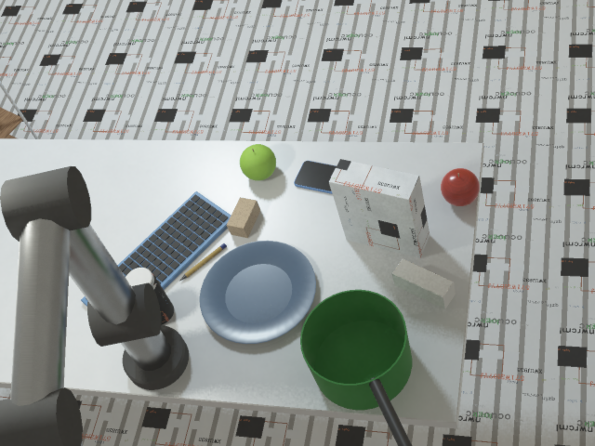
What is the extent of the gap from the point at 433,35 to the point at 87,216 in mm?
2003

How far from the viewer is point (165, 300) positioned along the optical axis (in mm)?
1963

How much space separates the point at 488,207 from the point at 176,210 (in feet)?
3.482

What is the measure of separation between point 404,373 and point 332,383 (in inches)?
5.92

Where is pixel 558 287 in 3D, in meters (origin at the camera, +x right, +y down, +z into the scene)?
(0.715, 0.177, 2.610)

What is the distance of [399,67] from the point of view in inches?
126.25

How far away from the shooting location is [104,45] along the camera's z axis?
3588 mm

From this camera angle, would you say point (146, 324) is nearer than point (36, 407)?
No

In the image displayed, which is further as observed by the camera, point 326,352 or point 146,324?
point 326,352

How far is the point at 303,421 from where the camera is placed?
8.337 ft

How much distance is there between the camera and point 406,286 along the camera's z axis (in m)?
1.907

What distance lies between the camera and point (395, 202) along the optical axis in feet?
5.991

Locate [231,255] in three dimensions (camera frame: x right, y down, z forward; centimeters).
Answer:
(-14.3, 7.1, 205.3)

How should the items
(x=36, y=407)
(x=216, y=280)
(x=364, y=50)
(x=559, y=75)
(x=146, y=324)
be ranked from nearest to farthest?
(x=36, y=407) < (x=146, y=324) < (x=216, y=280) < (x=559, y=75) < (x=364, y=50)

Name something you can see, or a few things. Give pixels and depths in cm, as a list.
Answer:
- box (244,217): 207.3 cm
- pot (359,353): 186.4 cm

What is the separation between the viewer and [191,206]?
215.0 cm

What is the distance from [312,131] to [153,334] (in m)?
1.474

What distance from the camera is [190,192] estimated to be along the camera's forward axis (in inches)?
86.52
